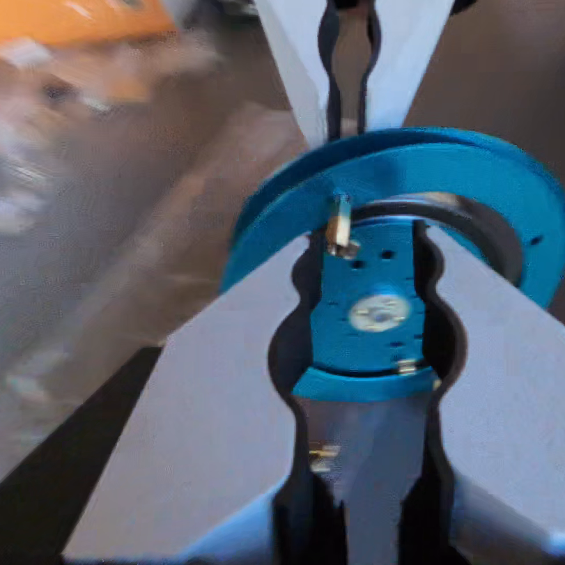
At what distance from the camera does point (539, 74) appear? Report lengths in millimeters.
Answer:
approx. 324 millimeters
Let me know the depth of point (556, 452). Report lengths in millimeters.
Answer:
approx. 70 millimeters
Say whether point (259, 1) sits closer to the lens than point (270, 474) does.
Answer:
no
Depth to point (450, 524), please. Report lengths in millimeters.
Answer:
approx. 70 millimeters
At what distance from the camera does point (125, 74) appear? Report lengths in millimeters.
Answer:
approx. 446 millimeters
